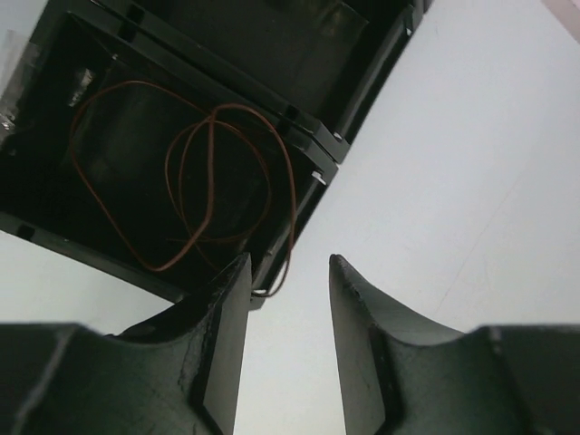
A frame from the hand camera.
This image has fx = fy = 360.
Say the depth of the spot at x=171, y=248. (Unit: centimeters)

About 26.8 cm from the camera.

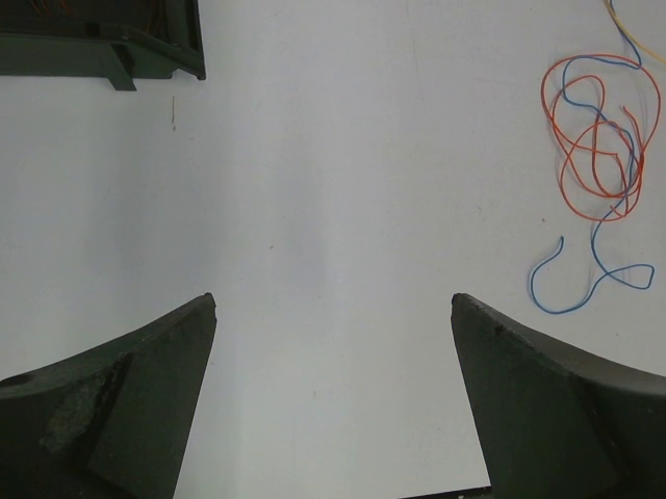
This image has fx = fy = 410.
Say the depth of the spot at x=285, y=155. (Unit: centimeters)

About 32.6 cm from the camera.

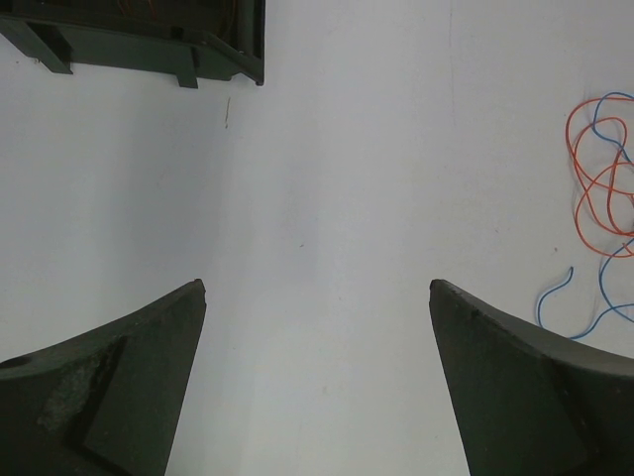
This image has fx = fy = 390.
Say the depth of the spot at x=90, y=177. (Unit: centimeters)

About 29.2 cm from the camera.

